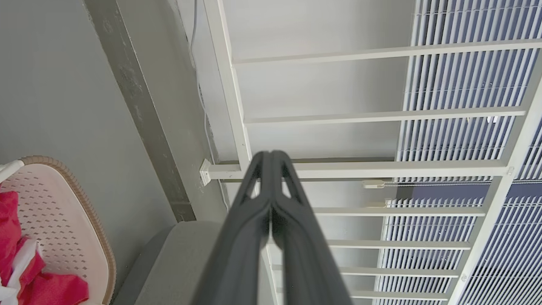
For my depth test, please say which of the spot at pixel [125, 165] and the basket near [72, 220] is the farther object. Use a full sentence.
From the camera's viewpoint, the farther of the spot at pixel [125, 165] and the basket near [72, 220] is the spot at pixel [125, 165].
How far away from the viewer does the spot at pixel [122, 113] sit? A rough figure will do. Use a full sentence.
The spot at pixel [122, 113] is at a depth of 29 in.
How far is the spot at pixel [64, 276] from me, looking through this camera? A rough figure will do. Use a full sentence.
The distance between the lens and the spot at pixel [64, 276] is 18 in.
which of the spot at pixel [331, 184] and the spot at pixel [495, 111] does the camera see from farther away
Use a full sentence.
As for the spot at pixel [331, 184] and the spot at pixel [495, 111], the farther away is the spot at pixel [331, 184].
